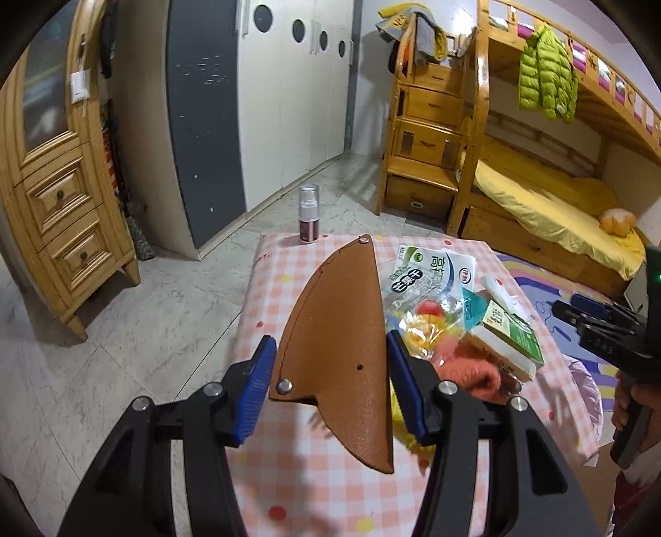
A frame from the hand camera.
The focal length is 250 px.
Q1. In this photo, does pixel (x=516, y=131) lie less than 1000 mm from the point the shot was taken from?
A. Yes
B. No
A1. B. No

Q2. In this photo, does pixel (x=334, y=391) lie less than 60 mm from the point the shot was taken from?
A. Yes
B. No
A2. B. No

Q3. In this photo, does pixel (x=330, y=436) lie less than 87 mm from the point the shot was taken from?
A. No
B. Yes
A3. A. No

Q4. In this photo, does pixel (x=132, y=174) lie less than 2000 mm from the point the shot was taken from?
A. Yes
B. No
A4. A. Yes

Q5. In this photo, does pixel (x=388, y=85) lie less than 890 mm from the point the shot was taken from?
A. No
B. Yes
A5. A. No

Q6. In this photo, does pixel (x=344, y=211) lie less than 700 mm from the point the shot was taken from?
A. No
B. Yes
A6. A. No

